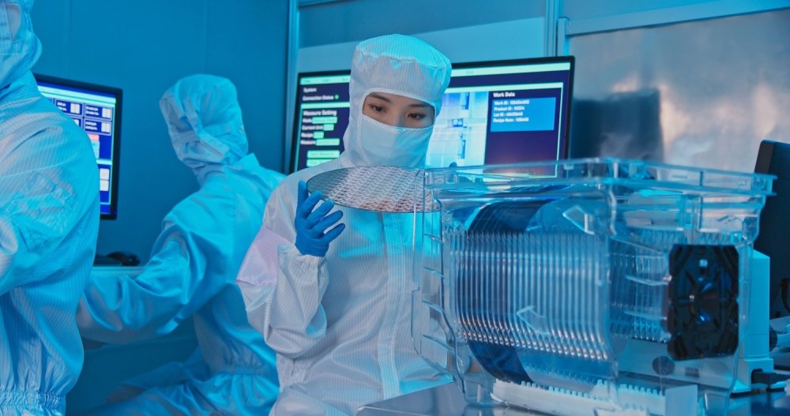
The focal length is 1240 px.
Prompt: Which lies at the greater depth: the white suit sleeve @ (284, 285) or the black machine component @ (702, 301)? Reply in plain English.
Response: Of the two, the white suit sleeve @ (284, 285) and the black machine component @ (702, 301), the farther is the white suit sleeve.

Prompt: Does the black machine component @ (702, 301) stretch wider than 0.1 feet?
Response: Yes.

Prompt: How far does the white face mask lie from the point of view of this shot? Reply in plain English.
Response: From the viewpoint of this photo, the white face mask is 8 feet away.

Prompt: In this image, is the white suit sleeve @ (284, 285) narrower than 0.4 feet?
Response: No.

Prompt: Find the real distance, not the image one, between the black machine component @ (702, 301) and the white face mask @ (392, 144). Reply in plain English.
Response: From the black machine component @ (702, 301) to the white face mask @ (392, 144) it is 3 feet.

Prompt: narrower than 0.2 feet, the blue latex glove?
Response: No.

